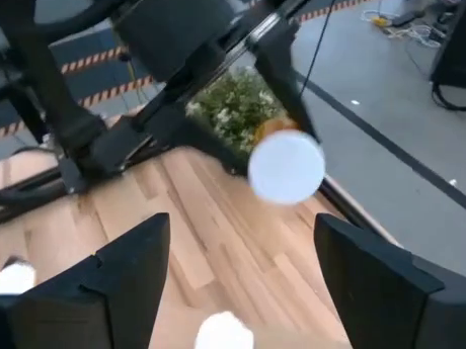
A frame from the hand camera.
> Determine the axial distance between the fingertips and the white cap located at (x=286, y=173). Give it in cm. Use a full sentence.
The fingertips would draw level with the white cap located at (x=286, y=173) after a forward move of 9.2 centimeters.
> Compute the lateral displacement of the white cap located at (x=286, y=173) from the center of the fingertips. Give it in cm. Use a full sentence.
Measured sideways from the fingers, the position of the white cap located at (x=286, y=173) is 3.3 centimeters right.
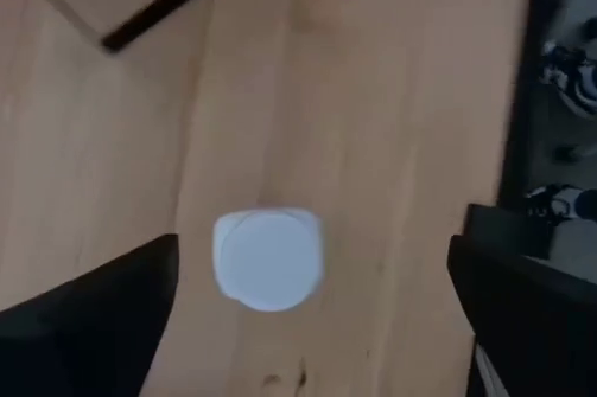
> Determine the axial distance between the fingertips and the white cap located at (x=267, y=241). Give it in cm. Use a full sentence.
The fingertips would draw level with the white cap located at (x=267, y=241) after a forward move of 3.7 centimeters.
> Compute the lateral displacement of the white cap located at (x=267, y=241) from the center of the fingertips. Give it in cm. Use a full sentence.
Measured sideways from the fingers, the position of the white cap located at (x=267, y=241) is 1.7 centimeters left.
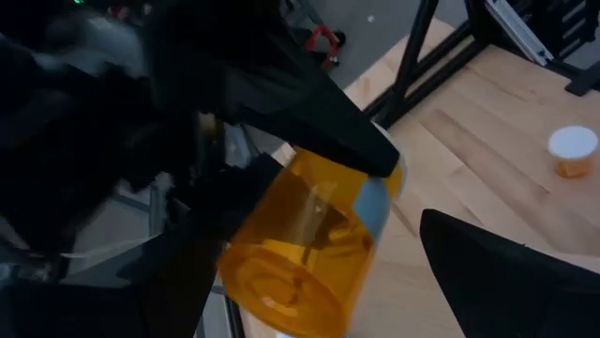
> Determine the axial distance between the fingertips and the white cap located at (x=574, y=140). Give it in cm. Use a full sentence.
The fingertips would draw level with the white cap located at (x=574, y=140) after a forward move of 26.3 centimeters.
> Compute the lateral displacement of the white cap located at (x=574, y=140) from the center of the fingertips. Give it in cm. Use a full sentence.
Measured sideways from the fingers, the position of the white cap located at (x=574, y=140) is 32.2 centimeters right.
